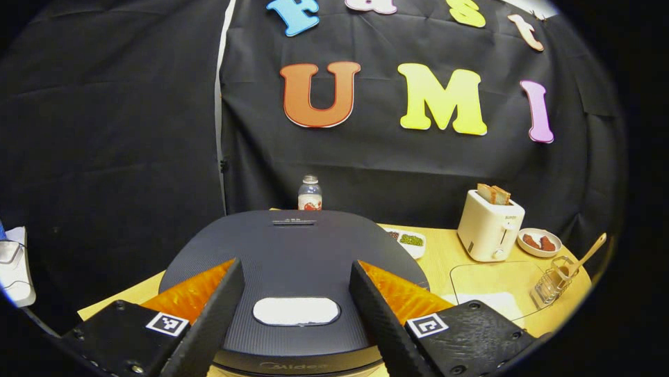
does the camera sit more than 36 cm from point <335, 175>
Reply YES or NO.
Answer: YES
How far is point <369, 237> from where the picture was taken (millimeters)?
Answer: 237 mm
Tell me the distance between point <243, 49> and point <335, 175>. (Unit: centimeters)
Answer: 72.0 cm
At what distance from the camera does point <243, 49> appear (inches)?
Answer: 27.7 in
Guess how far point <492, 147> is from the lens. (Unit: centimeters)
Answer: 65.7 cm
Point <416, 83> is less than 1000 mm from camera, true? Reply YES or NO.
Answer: YES
